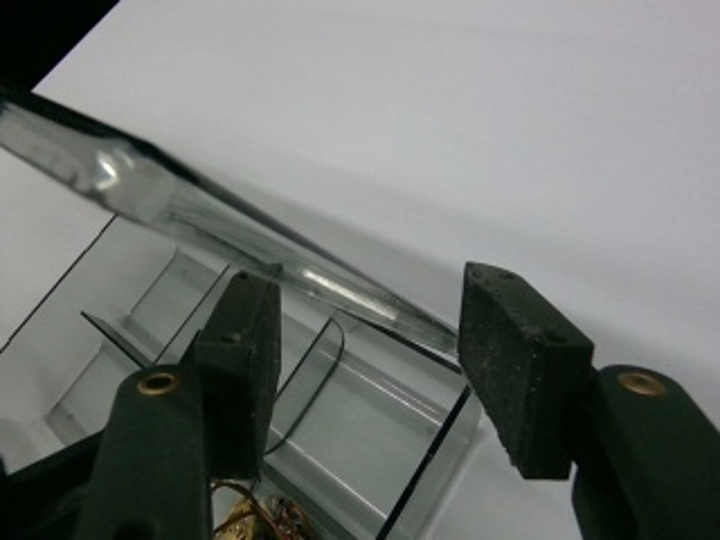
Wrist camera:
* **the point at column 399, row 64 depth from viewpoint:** 28.5 cm
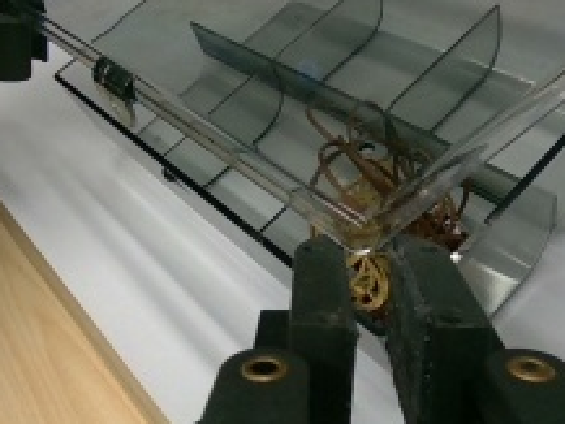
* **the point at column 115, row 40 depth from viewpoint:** 21.5 cm
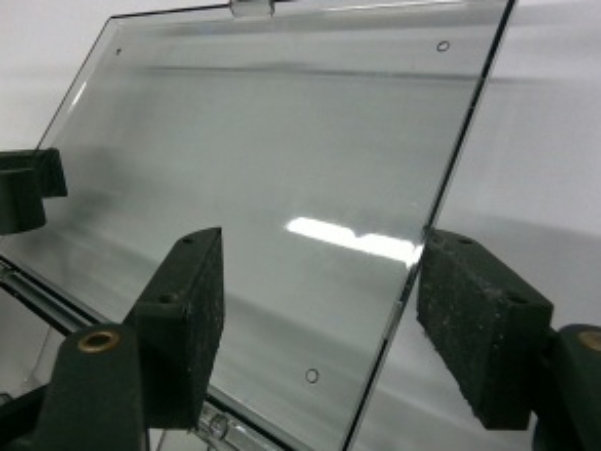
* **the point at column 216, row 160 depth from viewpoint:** 18.9 cm
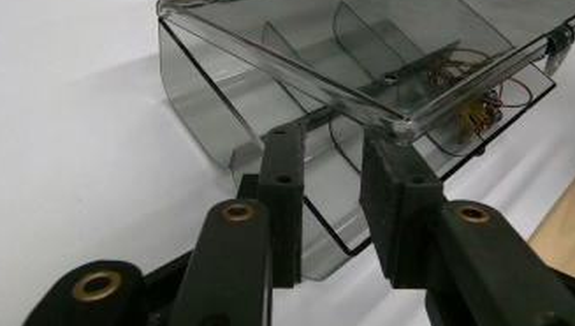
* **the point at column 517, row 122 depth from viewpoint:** 25.7 cm
